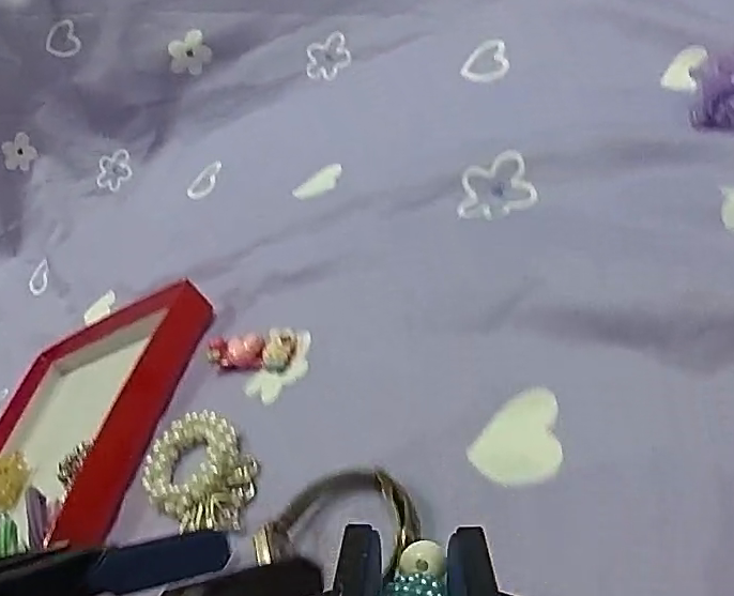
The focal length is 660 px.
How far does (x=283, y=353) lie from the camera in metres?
0.337

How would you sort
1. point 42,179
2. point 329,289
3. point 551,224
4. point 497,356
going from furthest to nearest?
point 42,179 > point 329,289 > point 551,224 > point 497,356

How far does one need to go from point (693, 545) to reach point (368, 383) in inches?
6.34

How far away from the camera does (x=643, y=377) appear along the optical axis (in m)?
0.215

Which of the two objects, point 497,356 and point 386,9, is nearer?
point 497,356

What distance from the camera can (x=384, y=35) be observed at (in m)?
0.501

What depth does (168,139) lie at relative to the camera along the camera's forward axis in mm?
597

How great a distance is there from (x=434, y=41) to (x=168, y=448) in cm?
34.5

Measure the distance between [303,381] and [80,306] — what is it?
342 millimetres

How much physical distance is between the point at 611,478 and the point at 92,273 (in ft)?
1.692

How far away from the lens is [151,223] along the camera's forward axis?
21.90 inches

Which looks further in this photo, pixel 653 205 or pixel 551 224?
pixel 551 224

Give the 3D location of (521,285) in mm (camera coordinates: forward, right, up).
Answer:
(277, 66, 6)

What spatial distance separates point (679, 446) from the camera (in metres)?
0.189

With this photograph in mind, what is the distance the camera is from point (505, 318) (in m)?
0.270

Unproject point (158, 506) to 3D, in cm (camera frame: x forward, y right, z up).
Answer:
(30.3, -10.4, -10.1)

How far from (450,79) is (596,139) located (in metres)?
0.155

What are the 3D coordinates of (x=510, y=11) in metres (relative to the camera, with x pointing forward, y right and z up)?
(0.444, 0.102, 0.213)

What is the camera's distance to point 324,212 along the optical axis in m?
0.408

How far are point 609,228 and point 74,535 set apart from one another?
0.293 metres

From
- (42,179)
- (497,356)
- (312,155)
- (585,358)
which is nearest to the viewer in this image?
(585,358)

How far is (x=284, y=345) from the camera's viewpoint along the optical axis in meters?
0.338

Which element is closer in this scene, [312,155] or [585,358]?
[585,358]
